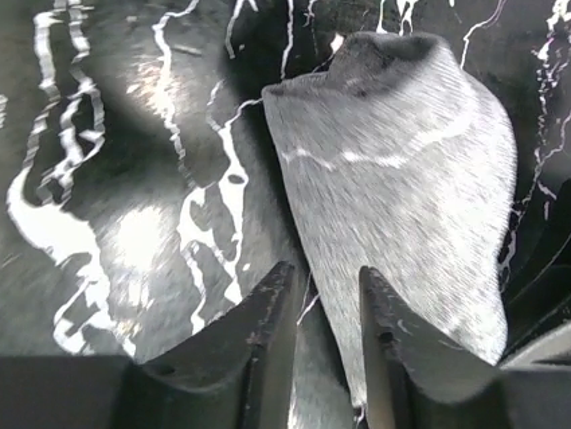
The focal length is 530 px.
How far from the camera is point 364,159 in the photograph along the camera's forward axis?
18.6cm

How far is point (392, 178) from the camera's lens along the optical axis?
0.617 feet

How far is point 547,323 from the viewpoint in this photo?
214 mm

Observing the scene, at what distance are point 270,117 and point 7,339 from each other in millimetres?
119

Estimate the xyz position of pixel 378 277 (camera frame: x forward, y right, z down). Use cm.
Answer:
(13.0, 2.3, 1.6)

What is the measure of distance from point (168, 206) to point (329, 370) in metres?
0.12

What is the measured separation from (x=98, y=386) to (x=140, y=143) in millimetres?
159

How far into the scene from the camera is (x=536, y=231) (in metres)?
0.29

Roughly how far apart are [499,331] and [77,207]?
0.17 meters

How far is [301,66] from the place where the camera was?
19.9cm

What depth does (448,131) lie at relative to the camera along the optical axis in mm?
185

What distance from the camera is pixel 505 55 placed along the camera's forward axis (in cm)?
23.9

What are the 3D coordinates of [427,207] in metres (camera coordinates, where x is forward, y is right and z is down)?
(0.191, 0.053, -0.003)

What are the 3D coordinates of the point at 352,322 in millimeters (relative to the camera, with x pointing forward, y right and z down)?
(226, 29, 47)

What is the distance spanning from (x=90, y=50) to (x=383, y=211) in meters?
0.11

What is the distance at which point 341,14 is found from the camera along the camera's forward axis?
0.20 m

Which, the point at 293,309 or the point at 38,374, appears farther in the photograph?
the point at 293,309

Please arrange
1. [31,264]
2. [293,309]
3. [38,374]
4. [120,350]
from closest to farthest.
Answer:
[38,374] → [293,309] → [31,264] → [120,350]

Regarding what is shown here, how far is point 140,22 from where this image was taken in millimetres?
173

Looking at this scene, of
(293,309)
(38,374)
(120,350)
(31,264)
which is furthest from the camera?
(120,350)

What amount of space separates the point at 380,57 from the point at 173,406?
0.16 metres

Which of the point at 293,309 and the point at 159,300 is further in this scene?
the point at 159,300

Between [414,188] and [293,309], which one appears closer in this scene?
[293,309]
